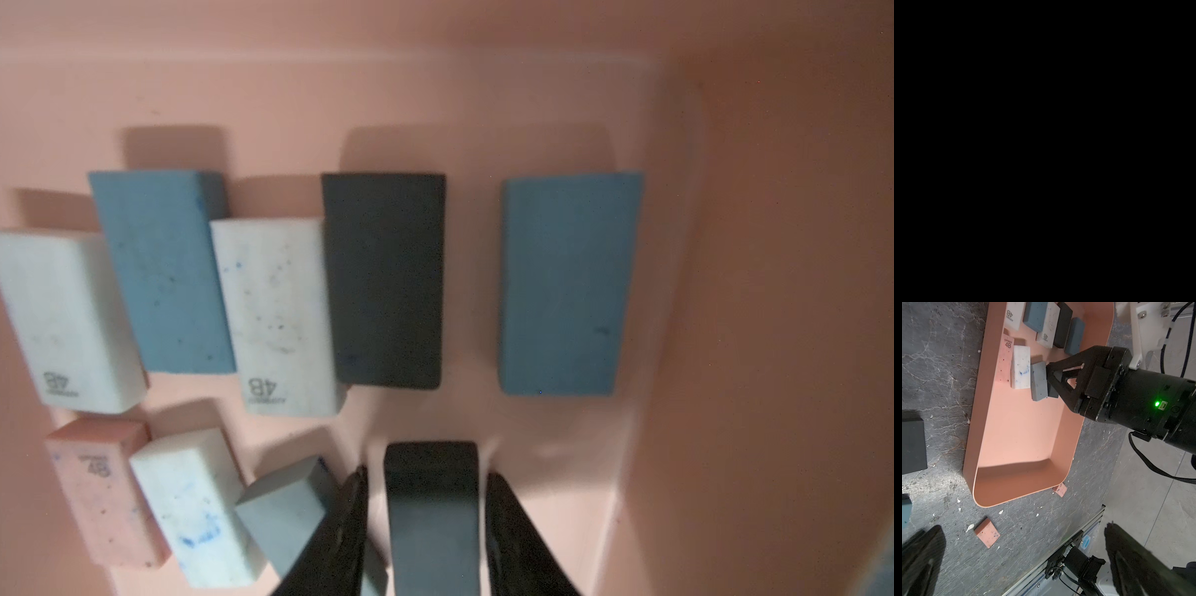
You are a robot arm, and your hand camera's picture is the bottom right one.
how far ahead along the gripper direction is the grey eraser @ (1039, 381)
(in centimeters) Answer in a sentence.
In the pointing direction, the distance still to close between the jaws and the grey eraser @ (1039, 381) is 16.1 centimeters.
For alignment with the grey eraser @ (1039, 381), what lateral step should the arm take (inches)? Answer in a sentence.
The sideways correction needed to align the end effector with the grey eraser @ (1039, 381) is 0.7 inches right.
